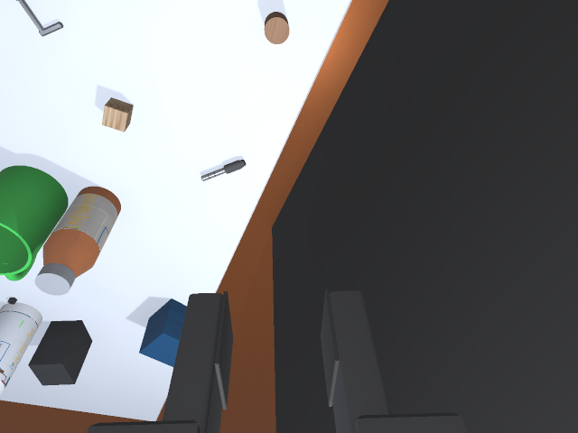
which closer to hand, the cylinder or the bottle near (78, 239)	the cylinder
the block near (117, 115) fingertip range	13.5 in
remaining TCP advance to the plug	12.3 in
the mug lateral offset from the fingertips	9.7 in left
the hex key horizontal side vs hand	left
end effector approach distance the mug	9.9 in
